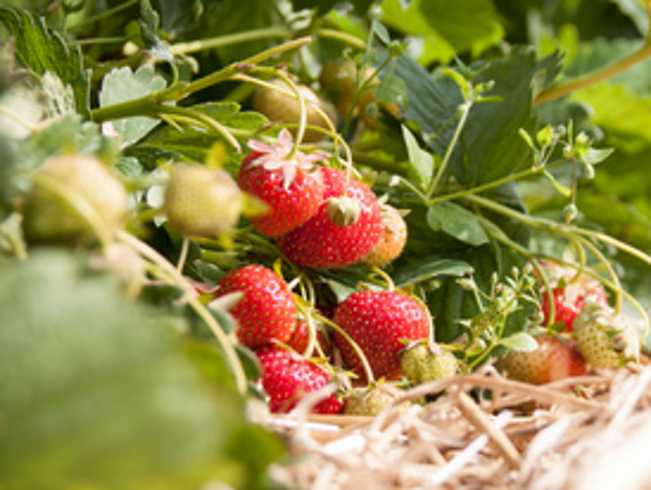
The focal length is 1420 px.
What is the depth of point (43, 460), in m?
0.335
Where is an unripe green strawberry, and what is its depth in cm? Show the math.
Location: (74, 200)
Endpoints: (24, 210), (127, 193)
Size in pixels = sqrt((127 - 24)^2 + (210 - 193)^2) = 104 px
Actual size ≈ 2.8 cm
Depth = focal length * actual size / size in pixels = 1420 * 2.8 / 104 = 38.2 cm
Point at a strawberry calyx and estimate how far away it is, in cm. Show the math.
Location: (283, 158)
Endpoints: (248, 146), (314, 165)
Size in pixels = sqrt((314 - 248)^2 + (165 - 146)^2) = 69 px
Actual size ≈ 2.5 cm
Depth = focal length * actual size / size in pixels = 1420 * 2.5 / 69 = 51.4 cm
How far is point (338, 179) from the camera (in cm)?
53.3
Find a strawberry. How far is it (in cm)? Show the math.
Location: (281, 184)
Endpoints: (269, 146), (293, 227)
Size in pixels = sqrt((293 - 269)^2 + (227 - 146)^2) = 84 px
Actual size ≈ 3.0 cm
Depth = focal length * actual size / size in pixels = 1420 * 3.0 / 84 = 50.7 cm
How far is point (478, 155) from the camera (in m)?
0.642
